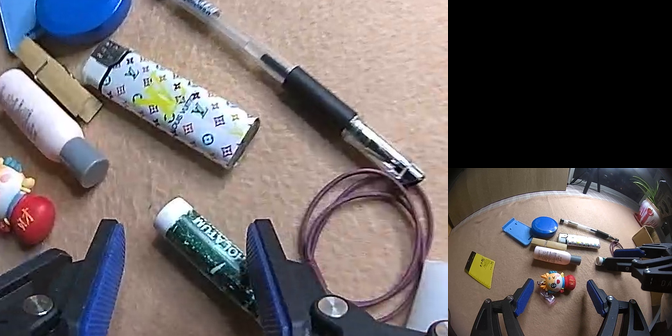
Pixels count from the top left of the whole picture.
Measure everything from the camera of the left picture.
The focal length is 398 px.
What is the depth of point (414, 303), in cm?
11.4
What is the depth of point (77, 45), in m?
0.188
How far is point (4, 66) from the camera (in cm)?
20.7
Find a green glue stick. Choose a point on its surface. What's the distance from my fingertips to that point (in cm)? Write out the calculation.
Where the fingertips would meet: at (187, 236), depth ≈ 12.9 cm
Green glue stick: at (207, 254), depth ≈ 13.3 cm
Forward = object depth - fingertip depth = 13.3 - 12.9 = 0.4 cm
Right of the fingertips ≈ 0.7 cm
Down from the fingertips ≈ 0.8 cm
Distance = sqrt(forward^2 + right^2 + down^2) = sqrt(0.4^2 + 0.7^2 + 0.8^2) = 1.1 cm
